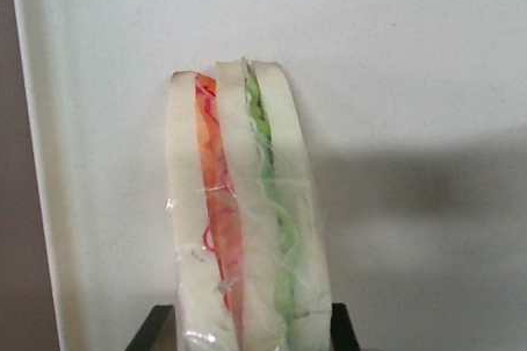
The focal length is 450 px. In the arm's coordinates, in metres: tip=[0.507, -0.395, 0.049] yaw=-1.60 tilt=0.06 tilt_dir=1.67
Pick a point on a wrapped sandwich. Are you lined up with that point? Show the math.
Wrapped sandwich: pixel (246, 258)
Where the gripper would land: (245, 303)
Gap right in the image: about 0.004 m
Gap up in the image: about 0.027 m
Image right, in the arm's axes = (cos(yaw), sin(yaw)) = (cos(-1.60), sin(-1.60)) = (-0.029, -1.000)
Image up, in the arm's axes = (-sin(yaw), cos(yaw)) = (1.000, -0.029)
Move = gap right * image right + gap up * image up = 0.004 * (-0.029, -1.000) + 0.027 * (1.000, -0.029) = (0.027, -0.005) m
Target = tip + move = (0.507, -0.395) + (0.027, -0.005) = (0.534, -0.400) m
Length of the move = sqrt(0.027^2 + (-0.005)^2) = 0.027 m
Lined up (within 0.02 m)? 0.027 >= 0.02, so no
